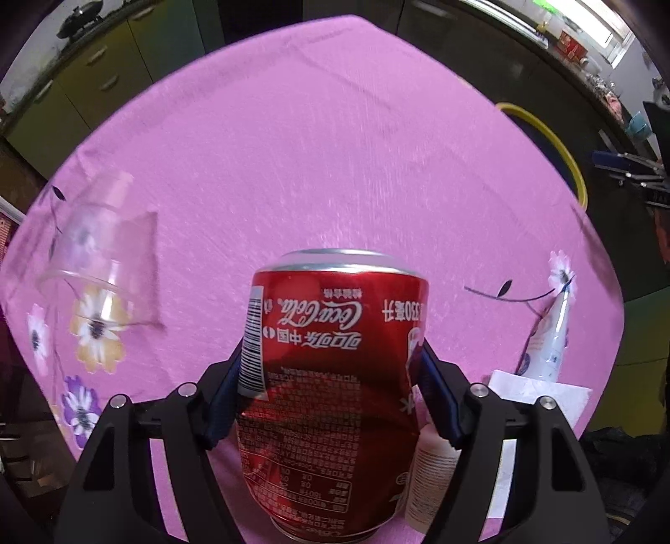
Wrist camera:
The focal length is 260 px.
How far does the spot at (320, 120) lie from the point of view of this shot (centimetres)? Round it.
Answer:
approximately 18cm
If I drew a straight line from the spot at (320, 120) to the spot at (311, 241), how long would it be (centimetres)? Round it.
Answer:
approximately 11cm
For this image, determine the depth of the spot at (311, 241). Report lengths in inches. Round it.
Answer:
approximately 6in
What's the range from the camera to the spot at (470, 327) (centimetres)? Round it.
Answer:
approximately 15cm
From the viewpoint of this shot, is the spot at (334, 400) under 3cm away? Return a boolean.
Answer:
false
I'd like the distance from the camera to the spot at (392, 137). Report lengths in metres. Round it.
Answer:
approximately 0.18m
